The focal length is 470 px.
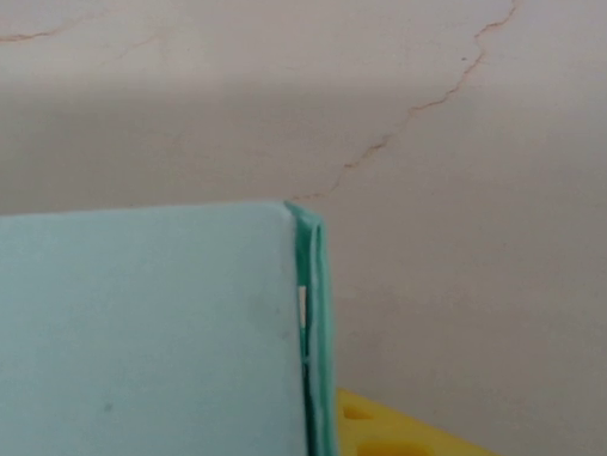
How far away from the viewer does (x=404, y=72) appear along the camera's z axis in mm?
156

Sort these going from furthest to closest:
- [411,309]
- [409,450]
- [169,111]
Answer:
1. [169,111]
2. [411,309]
3. [409,450]

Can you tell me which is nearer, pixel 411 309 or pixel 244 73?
pixel 411 309

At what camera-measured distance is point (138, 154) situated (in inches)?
6.06

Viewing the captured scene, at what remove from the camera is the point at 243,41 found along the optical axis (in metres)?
0.16

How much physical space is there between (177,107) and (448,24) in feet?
0.31

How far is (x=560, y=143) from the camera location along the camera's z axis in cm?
14.7

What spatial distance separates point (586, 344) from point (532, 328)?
15 mm

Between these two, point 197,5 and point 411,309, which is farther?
point 197,5

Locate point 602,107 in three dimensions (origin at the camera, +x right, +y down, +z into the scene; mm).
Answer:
(94, -38, 149)

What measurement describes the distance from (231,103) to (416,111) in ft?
0.20

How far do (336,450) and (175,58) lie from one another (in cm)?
14.1

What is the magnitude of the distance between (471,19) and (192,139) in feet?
0.33

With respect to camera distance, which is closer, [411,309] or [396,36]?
[411,309]

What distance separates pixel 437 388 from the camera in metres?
0.13

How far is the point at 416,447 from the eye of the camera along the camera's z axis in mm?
69

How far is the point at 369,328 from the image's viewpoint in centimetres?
13.6

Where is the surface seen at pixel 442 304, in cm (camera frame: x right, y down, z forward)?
(4.1, 2.2, 13.7)

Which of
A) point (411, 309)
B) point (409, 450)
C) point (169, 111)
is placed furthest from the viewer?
point (169, 111)

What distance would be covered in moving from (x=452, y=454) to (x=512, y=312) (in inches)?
3.17

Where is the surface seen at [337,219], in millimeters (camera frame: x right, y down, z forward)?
(10, -2, 145)

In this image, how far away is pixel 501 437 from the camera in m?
0.13

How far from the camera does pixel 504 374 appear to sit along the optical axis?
0.13 metres
